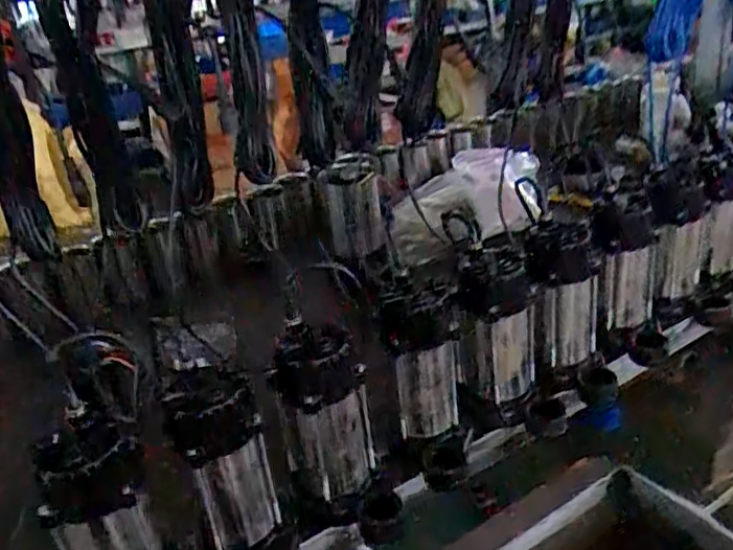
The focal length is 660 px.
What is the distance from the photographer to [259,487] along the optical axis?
72.8cm

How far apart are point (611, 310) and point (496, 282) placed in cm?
26.2

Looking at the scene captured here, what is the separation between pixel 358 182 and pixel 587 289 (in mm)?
549

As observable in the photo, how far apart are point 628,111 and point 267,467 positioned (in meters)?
2.13

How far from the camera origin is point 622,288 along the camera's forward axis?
1012 millimetres

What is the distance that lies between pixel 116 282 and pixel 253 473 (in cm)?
38.5

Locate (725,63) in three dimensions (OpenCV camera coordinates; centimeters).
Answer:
(113.8, -67.2, 208.7)

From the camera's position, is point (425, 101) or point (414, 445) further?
point (425, 101)

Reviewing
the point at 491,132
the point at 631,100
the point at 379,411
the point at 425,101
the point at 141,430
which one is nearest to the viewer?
the point at 141,430

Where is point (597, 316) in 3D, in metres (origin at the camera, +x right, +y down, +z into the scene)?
(0.346, 0.062, 0.986)

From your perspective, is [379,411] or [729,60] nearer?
[379,411]

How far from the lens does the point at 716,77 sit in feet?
6.95

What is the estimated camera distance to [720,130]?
6.118ft

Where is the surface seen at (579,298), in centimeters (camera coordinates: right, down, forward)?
(30.8, 3.4, 95.0)

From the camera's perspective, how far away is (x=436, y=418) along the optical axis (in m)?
0.86

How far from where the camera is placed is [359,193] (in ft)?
4.53

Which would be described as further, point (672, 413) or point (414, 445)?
point (672, 413)

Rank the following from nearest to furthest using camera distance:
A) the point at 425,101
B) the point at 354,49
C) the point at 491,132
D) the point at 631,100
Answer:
the point at 354,49 → the point at 425,101 → the point at 491,132 → the point at 631,100

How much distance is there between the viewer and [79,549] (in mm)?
638

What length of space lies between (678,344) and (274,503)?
74.0 centimetres

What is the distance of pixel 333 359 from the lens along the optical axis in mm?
741

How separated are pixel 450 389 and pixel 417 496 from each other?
5.58 inches

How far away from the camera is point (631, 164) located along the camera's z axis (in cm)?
187.2
